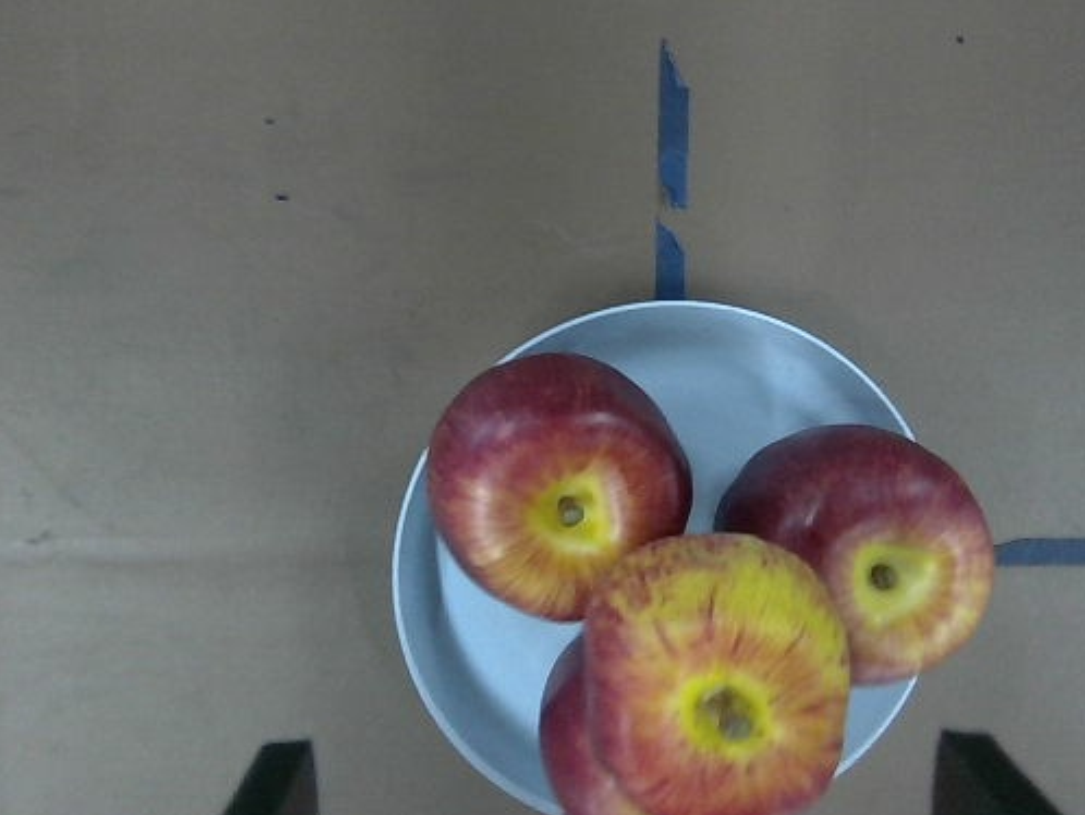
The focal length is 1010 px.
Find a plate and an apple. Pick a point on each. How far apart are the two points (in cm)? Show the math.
Plate: at (737, 378), depth ≈ 33.4 cm
Apple: at (876, 513), depth ≈ 27.7 cm
Offset across the image ≈ 4.7 cm
Depth offset = 33.4 − 27.7 = 5.7 cm
Straight-line distance = √(offset across the image² + depth offset²) = √(4.7² + 5.7²) = 7.4 cm
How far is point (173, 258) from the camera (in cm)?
32.5
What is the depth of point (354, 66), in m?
0.320
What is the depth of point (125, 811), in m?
0.352
